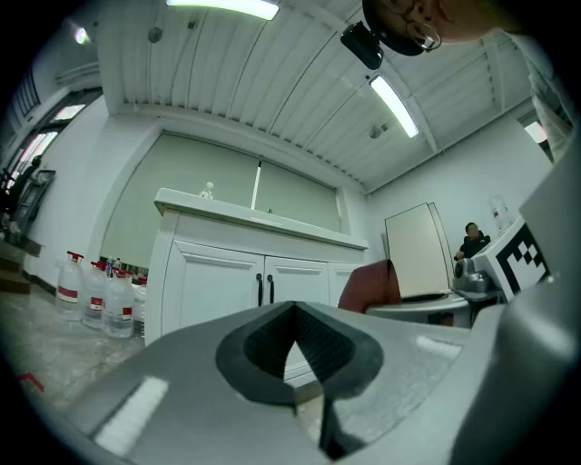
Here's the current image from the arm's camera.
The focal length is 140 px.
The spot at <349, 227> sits 2.4 m from the camera.
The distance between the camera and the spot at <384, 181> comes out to 2.7 m.
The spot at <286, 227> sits 0.5 m from the camera.
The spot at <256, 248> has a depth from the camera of 0.5 m.
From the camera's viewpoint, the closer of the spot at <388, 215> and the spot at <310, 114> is the spot at <310, 114>.
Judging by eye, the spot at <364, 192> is 3.1 m from the camera.
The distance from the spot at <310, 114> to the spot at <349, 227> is 2.0 m.
